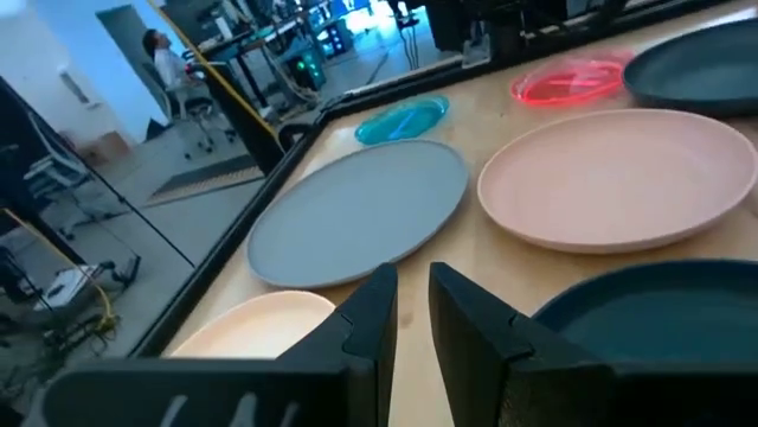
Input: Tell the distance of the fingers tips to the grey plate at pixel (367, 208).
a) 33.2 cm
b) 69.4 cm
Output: a
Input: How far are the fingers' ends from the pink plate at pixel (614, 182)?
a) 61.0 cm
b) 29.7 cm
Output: b
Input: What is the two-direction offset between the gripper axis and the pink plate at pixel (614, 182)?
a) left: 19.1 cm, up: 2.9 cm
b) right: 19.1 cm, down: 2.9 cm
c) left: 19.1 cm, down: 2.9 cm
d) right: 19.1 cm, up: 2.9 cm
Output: b
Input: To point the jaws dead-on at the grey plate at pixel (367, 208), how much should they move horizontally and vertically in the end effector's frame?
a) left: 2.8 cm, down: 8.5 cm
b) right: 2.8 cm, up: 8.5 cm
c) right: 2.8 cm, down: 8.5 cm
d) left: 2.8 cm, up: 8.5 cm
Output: a
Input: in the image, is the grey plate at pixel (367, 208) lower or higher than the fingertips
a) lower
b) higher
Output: b
